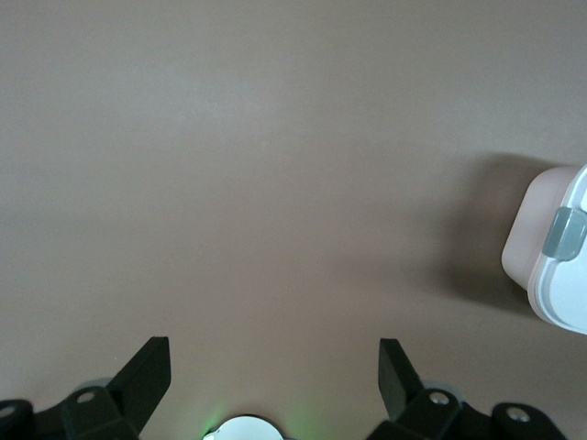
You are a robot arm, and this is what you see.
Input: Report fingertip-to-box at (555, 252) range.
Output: approx. 43.5cm
